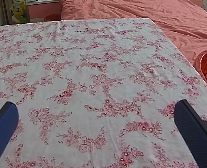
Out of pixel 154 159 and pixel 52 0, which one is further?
pixel 52 0

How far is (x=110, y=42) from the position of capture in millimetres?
501

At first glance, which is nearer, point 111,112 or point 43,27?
point 111,112

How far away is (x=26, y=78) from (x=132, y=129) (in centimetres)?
23.5

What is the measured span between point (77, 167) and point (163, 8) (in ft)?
5.664

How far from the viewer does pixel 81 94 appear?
1.118 feet

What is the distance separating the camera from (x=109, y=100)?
330 millimetres

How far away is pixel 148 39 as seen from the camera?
0.517m

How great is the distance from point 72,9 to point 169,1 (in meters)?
1.071

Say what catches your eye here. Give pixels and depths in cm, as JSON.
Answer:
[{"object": "floral tablecloth", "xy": [24, 67], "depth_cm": 40.5}]

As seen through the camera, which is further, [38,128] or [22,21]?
[22,21]

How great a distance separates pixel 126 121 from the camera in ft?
0.964

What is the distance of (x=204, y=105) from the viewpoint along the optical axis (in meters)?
0.311

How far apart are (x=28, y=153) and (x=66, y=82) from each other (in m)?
0.166

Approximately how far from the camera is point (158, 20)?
54.57 inches

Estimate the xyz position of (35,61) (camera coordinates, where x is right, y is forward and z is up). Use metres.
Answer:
(-0.160, 0.425, 0.051)

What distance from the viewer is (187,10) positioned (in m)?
1.615

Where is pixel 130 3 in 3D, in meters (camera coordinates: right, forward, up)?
(0.281, 1.759, 0.798)
